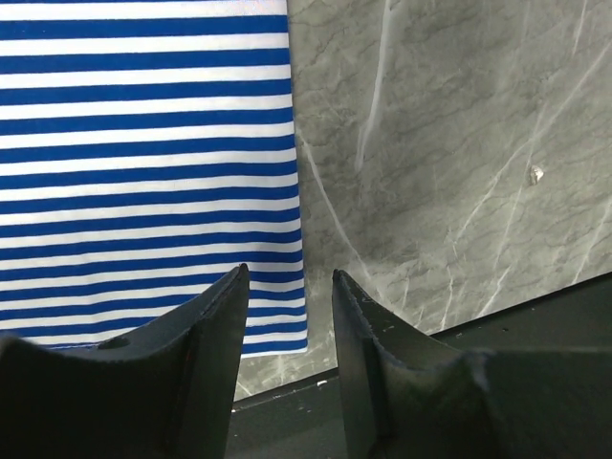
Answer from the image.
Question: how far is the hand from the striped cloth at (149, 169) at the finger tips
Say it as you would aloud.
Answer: Seven centimetres

